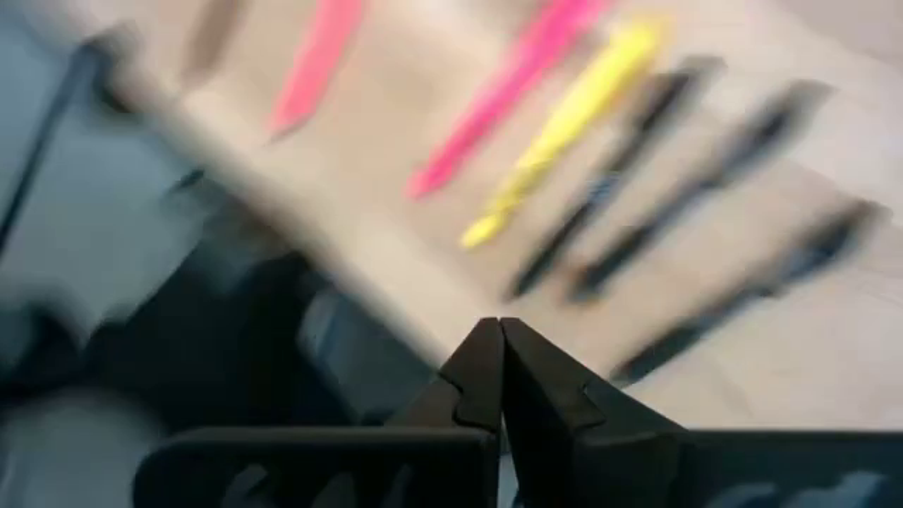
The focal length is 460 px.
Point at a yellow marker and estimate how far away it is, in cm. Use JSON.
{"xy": [622, 62], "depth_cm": 20.8}
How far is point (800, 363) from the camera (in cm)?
20.5
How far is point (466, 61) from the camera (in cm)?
23.7
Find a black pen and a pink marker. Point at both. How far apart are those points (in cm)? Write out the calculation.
Black pen: pixel (685, 79), depth ≈ 20.7 cm
Pink marker: pixel (320, 55), depth ≈ 26.2 cm
Difference in the image plane ≈ 18.5 cm
Depth difference = 26.2 − 20.7 = 5.5 cm
Straight-line distance = √(difference in the image plane² + depth difference²) = √(18.5² + 5.5²) = 19.3 cm
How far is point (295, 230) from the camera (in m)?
0.280
